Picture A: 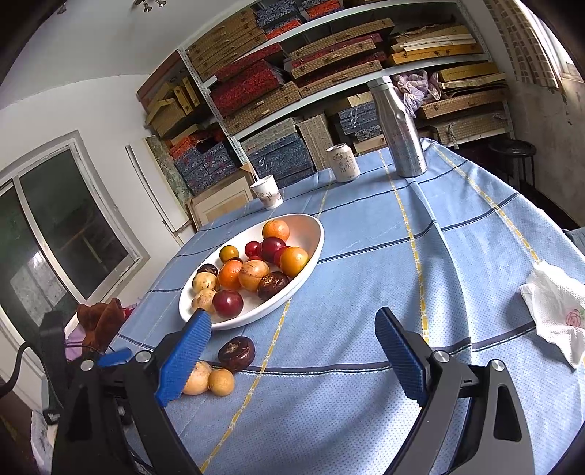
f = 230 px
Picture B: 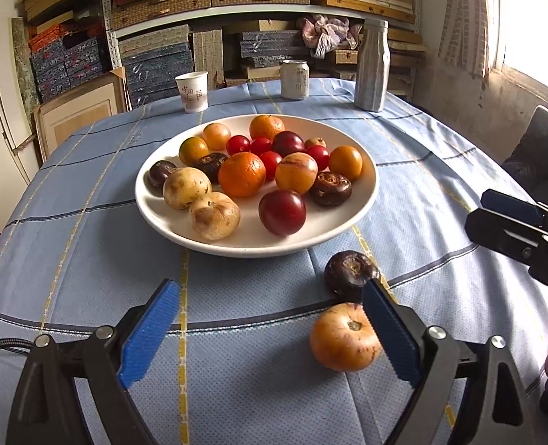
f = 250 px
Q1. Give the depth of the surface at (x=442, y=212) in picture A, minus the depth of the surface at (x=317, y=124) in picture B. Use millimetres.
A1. -54 millimeters.

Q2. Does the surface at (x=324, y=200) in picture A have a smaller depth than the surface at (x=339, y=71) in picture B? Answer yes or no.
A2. Yes.

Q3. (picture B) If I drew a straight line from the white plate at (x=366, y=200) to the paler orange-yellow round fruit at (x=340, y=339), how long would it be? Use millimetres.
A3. About 125 millimeters.

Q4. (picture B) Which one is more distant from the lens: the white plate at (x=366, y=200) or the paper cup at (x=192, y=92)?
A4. The paper cup.

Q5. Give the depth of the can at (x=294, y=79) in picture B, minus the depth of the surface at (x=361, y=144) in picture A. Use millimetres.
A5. -740 millimeters.

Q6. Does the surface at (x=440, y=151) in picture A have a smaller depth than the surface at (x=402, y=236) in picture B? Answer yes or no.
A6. No.

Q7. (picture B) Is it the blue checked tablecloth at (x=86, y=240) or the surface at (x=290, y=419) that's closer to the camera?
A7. The surface at (x=290, y=419).

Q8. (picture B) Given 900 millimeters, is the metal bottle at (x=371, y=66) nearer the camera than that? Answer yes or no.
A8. Yes.

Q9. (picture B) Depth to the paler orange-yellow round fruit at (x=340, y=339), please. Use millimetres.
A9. About 118 millimeters.

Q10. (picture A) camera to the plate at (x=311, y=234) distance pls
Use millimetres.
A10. About 346 millimeters.

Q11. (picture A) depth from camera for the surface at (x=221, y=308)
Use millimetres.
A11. About 260 millimeters.

